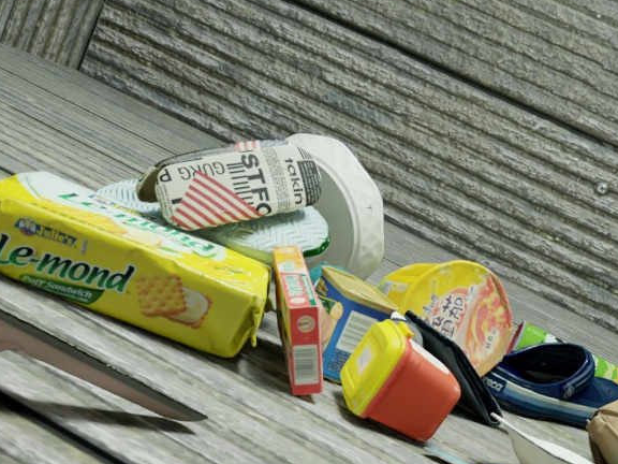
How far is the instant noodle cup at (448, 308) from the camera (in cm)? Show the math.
Edge pixels: (391, 272), (500, 360)
Physical size across the line of sight ≈ 15.8 cm
Size in the image = sqrt((500 - 391)^2 + (360 - 272)^2) = 140 px
Focal length ≈ 980 px
Depth = focal length * physical size / size in the image = 980 * 15.8 / 140 = 110.6 cm
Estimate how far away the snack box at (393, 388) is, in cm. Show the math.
Edge pixels: (352, 352), (443, 421)
Physical size across the line of sight ≈ 9.6 cm
Size in the image = sqrt((443 - 352)^2 + (421 - 352)^2) = 114 px
Depth = focal length * physical size / size in the image = 980 * 9.6 / 114 = 82.5 cm
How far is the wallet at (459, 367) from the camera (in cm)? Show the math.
Edge pixels: (406, 311), (497, 426)
Physical size across the line of sight ≈ 14.8 cm
Size in the image = sqrt((497 - 406)^2 + (426 - 311)^2) = 147 px
Depth = focal length * physical size / size in the image = 980 * 14.8 / 147 = 98.7 cm
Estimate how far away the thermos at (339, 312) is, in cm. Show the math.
Edge pixels: (324, 338), (422, 338)
Physical size across the line of sight ≈ 10.5 cm
Size in the image = 422 - 324 = 98 px
Depth = focal length * physical size / size in the image = 980 * 10.5 / 98 = 105.0 cm
